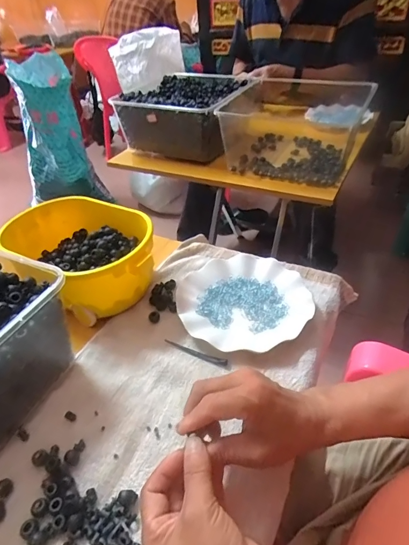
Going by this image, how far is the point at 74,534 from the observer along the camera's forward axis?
0.334 meters

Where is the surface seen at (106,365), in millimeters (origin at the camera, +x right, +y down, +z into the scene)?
(-126, 118, 475)

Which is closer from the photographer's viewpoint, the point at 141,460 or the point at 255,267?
the point at 141,460

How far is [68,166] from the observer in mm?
1538

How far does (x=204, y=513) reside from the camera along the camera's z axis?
0.875 ft

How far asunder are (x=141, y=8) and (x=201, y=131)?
1343 mm

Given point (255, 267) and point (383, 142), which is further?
point (383, 142)

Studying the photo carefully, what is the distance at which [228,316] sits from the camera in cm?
52.4

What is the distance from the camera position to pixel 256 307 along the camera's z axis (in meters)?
0.526

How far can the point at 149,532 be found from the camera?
0.936ft

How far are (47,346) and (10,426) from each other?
0.098 m

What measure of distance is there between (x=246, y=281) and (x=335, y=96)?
0.923 m

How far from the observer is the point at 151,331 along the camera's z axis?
51.4 cm

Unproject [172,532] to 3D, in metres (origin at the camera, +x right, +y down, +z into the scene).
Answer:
(-0.024, 0.195, 0.279)

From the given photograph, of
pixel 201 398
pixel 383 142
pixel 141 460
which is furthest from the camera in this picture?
pixel 383 142

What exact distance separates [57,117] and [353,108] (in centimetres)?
104.3

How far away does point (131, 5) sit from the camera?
5.863 feet

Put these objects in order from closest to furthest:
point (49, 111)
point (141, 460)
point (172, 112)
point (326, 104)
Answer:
point (141, 460), point (172, 112), point (326, 104), point (49, 111)

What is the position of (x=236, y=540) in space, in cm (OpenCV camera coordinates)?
(2.2, 18.8, 26.1)

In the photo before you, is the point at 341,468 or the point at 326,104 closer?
the point at 341,468

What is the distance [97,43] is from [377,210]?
1618 mm

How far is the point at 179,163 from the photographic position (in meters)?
0.941

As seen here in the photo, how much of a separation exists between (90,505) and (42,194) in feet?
5.206
